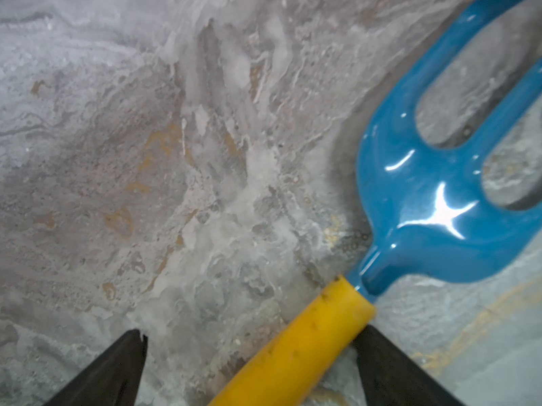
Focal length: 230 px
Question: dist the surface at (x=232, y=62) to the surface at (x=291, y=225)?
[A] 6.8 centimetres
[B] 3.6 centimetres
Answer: A

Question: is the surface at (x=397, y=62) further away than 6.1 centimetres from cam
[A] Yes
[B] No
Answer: A

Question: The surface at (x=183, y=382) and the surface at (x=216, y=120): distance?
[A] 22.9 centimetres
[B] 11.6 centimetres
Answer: B

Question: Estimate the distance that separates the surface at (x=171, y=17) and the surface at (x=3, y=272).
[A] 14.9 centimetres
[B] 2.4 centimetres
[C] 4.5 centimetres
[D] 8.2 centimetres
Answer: A

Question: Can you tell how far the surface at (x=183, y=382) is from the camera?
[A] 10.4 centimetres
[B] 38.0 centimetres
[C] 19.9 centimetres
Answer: A

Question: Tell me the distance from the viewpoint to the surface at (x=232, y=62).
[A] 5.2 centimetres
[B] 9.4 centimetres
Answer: B

